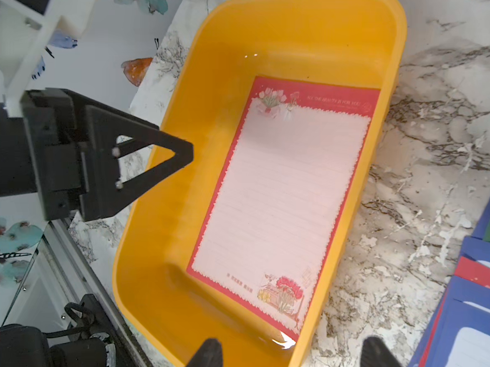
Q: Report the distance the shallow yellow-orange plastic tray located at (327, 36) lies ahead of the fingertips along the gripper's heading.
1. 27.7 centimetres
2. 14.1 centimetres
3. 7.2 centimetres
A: 1
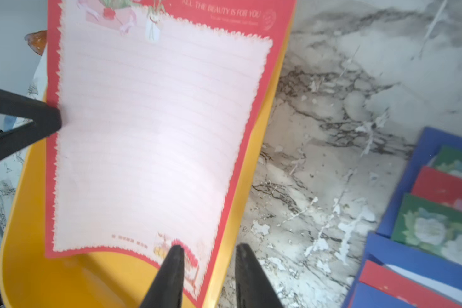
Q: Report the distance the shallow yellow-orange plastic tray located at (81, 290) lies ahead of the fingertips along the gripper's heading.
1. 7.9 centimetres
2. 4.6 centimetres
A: 1
